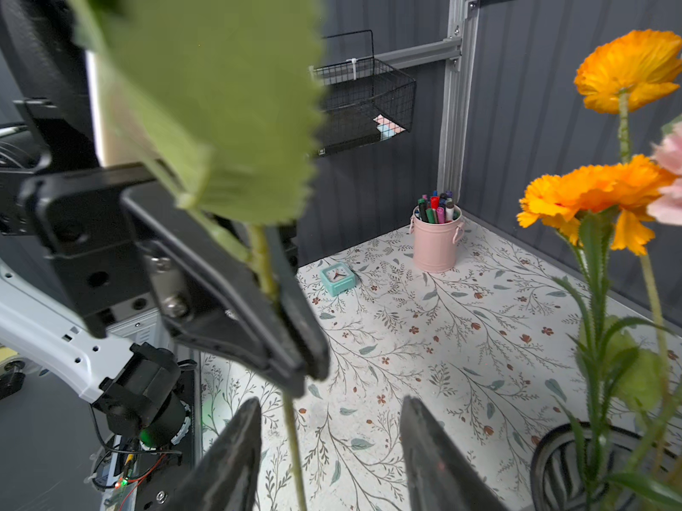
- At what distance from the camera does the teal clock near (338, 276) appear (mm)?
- 634 millimeters
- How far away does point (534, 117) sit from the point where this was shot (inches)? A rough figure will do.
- 23 inches
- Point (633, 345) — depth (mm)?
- 186 millimeters
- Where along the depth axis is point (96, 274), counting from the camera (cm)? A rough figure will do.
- 11 centimeters
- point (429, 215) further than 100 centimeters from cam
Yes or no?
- no
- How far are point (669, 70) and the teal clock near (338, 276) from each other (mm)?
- 516 millimeters
